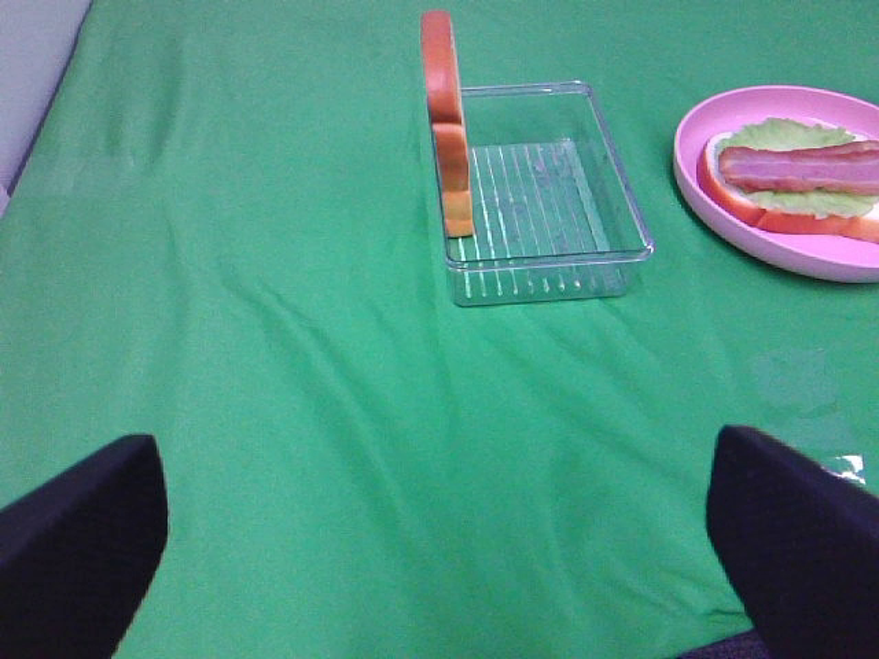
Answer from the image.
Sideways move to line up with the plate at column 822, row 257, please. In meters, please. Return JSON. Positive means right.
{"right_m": 0.255}
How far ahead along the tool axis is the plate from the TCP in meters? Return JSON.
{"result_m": 0.320}
